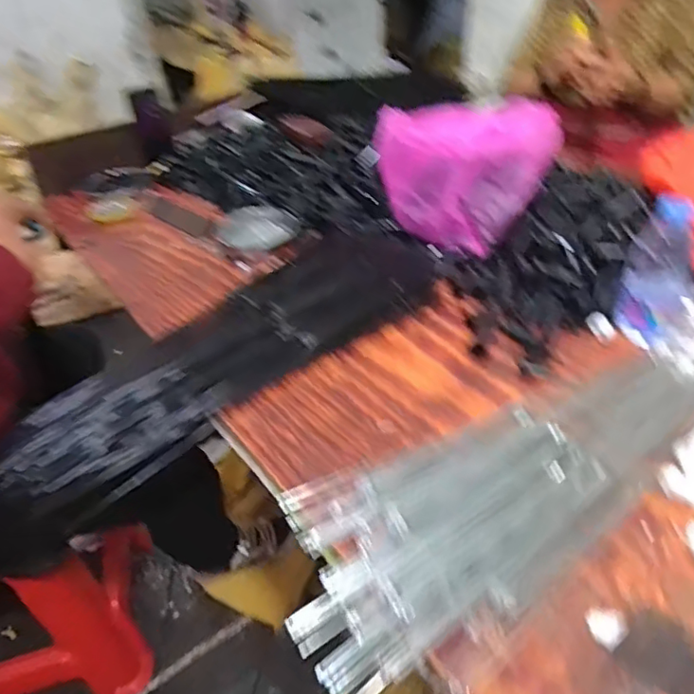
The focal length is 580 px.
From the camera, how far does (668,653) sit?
1.354ft

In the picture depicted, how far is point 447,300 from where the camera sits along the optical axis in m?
0.78

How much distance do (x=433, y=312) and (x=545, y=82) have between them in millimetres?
873

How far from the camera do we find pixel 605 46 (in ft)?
3.75

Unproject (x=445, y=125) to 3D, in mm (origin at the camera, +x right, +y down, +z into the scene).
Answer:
(142, -320, 845)

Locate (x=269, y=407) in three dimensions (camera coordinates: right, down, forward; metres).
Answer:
(-0.086, 0.067, 0.652)

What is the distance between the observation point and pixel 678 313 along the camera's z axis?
663 millimetres

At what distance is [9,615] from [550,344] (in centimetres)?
120.6

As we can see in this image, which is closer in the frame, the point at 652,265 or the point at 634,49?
the point at 652,265

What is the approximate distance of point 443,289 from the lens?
0.80 metres

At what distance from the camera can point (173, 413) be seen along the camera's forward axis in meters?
0.64

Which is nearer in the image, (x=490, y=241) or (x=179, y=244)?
(x=490, y=241)

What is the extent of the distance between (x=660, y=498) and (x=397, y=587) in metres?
0.25

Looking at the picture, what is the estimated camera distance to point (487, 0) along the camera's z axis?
2184 millimetres

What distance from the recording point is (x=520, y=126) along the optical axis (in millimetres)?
836

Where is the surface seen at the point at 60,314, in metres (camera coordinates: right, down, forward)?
(-1.020, -0.116, 2.077)

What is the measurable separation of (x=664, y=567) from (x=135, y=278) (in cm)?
86.0

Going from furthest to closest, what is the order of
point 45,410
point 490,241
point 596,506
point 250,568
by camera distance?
point 250,568 → point 490,241 → point 45,410 → point 596,506

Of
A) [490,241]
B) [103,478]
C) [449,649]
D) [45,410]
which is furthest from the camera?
[490,241]

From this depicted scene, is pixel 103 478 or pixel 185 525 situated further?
pixel 185 525

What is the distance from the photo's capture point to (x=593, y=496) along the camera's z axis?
0.49 metres

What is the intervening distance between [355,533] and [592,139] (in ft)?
4.02

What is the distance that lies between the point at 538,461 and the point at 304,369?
11.40 inches
